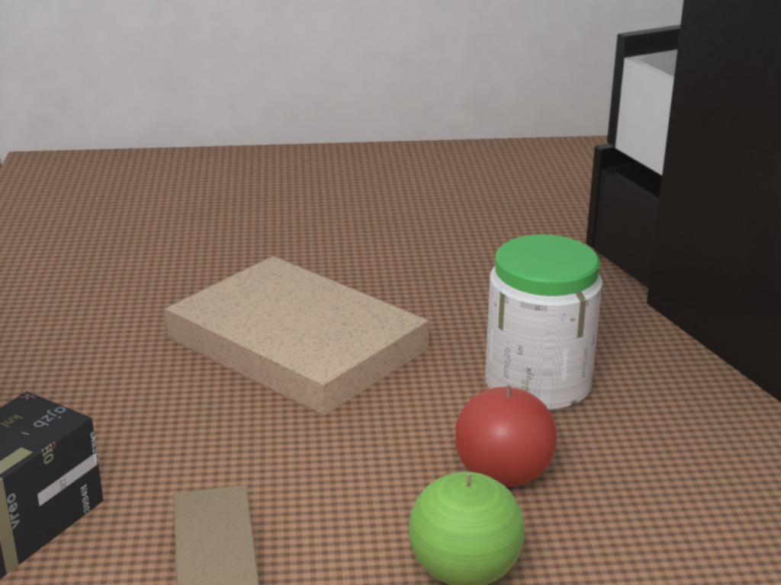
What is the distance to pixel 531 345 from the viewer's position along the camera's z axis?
946 mm

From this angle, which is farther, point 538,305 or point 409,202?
point 409,202

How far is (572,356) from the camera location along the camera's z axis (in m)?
0.953

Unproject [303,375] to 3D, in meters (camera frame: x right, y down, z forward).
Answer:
(-0.070, 0.067, 0.970)

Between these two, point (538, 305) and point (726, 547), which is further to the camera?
point (538, 305)

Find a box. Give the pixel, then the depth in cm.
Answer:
(298, 332), 102.9 cm

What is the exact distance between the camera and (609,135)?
1.156 metres

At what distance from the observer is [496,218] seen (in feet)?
4.275

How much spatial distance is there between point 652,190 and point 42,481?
68.1 cm

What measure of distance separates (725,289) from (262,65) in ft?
2.167

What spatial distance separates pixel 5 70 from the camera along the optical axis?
141.8 cm

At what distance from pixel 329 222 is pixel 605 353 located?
368 mm

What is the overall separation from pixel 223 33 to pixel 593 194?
50.1 centimetres

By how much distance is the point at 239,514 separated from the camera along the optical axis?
815 millimetres

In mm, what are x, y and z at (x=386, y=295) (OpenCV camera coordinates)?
(-4, 3, 1150)

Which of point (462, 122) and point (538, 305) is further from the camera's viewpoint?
point (462, 122)

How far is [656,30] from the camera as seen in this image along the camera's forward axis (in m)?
1.119

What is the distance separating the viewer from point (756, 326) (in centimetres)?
100.1
